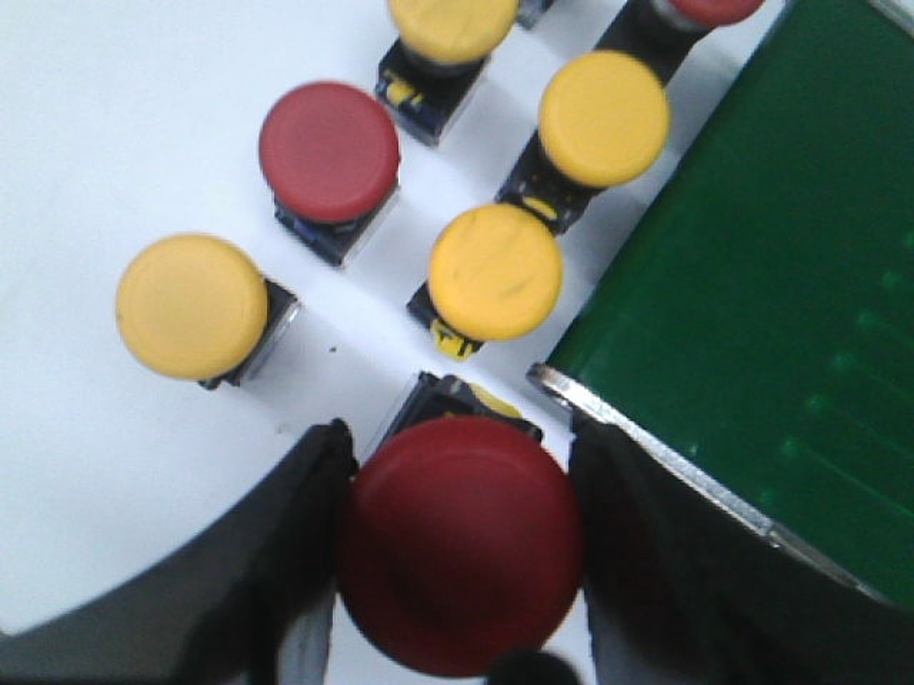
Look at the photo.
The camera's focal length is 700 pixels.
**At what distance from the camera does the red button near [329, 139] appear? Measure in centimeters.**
19.3 cm

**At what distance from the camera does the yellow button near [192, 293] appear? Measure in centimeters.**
18.5 cm

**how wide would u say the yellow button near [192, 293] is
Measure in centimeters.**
3.8 cm

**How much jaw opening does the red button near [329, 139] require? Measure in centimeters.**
3.8 cm

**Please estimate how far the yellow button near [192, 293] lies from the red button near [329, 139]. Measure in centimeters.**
5.5 cm

